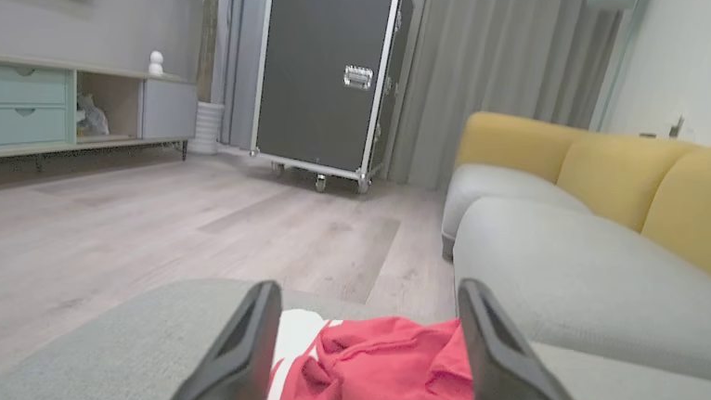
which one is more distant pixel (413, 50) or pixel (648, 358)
Pixel (413, 50).
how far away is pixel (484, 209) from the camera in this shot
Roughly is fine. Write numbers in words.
One hundred forty-four centimetres.
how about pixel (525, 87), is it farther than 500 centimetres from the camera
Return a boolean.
False
